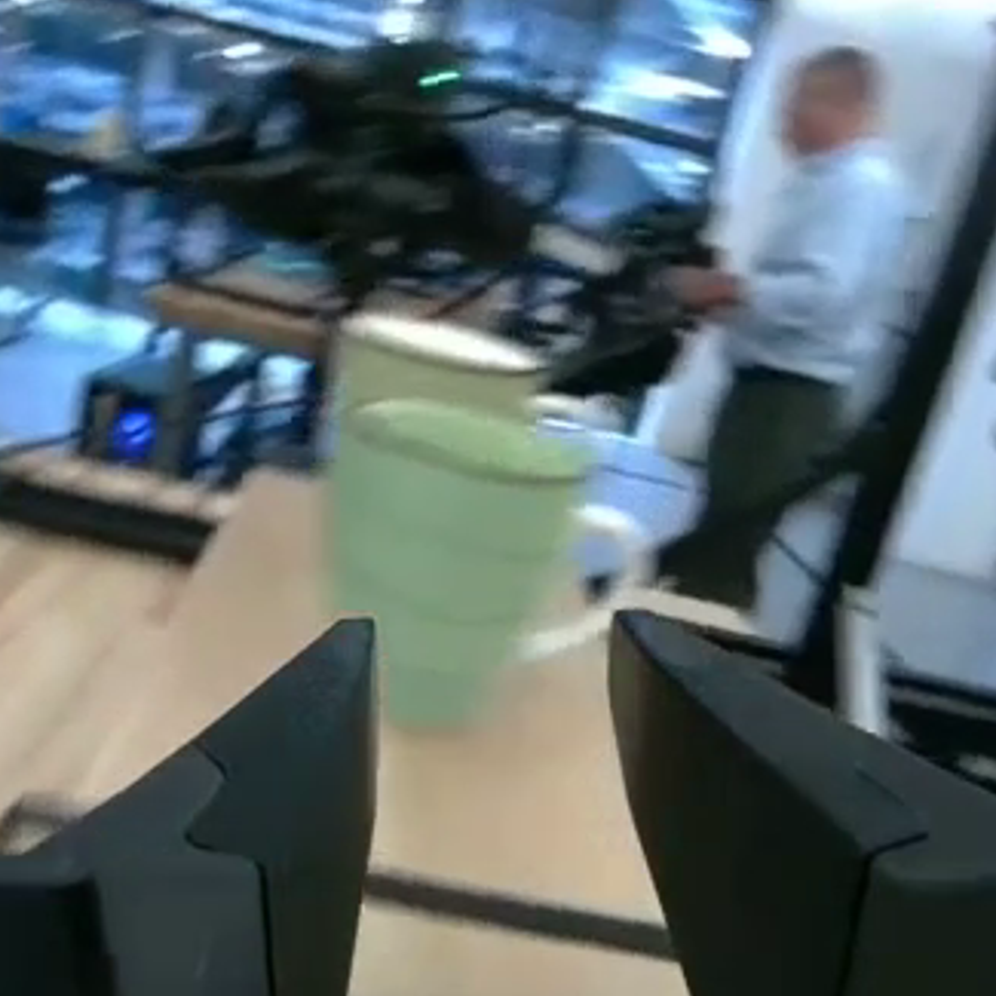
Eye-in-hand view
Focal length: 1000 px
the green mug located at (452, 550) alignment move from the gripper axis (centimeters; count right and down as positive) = (0.7, 7.9)
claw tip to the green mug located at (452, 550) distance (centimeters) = 22.5
